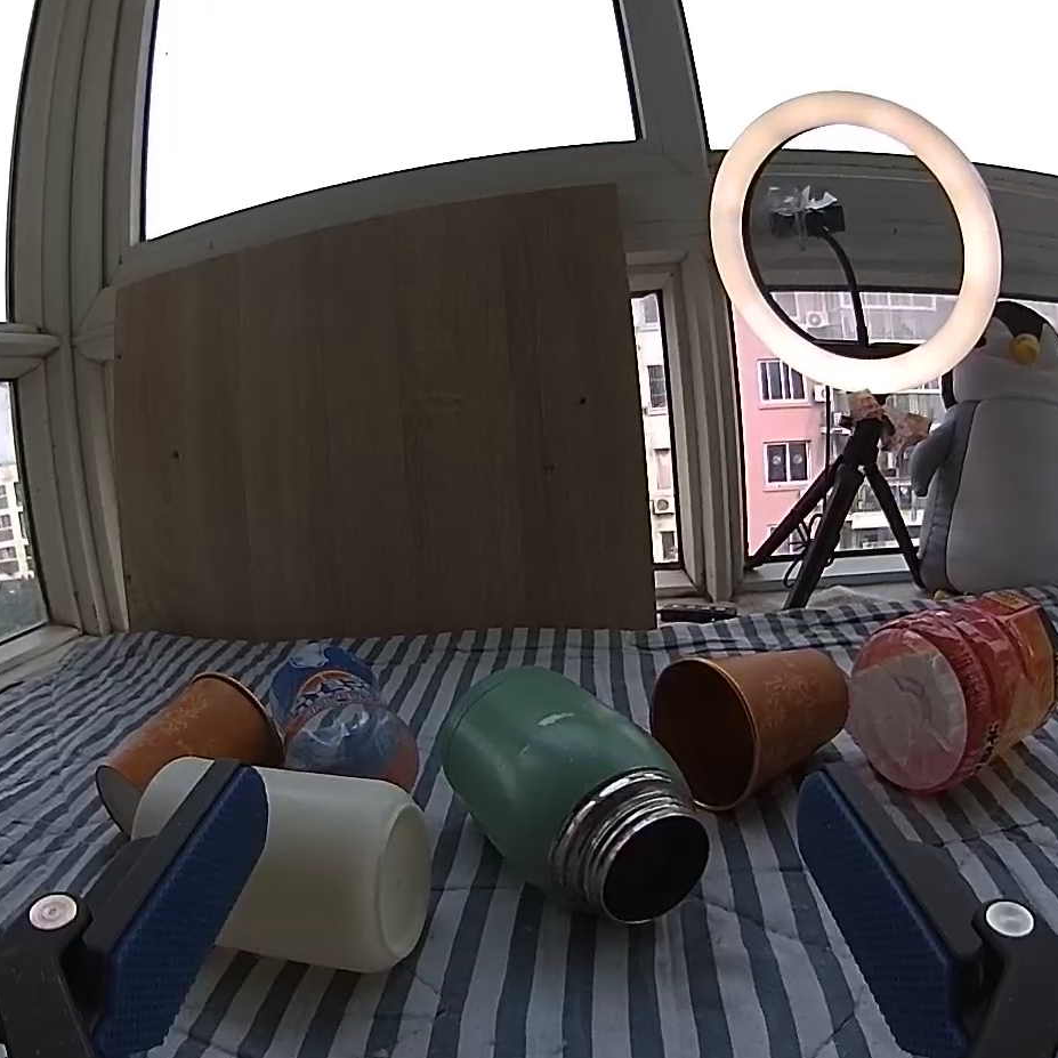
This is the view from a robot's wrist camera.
Suppose the green bottle seen at (566, 784) is dragged straight away from the white cup. Which way does it move in the camera's view, right or left?
right
Would turning the camera left reduce the error in centring the white cup?
yes
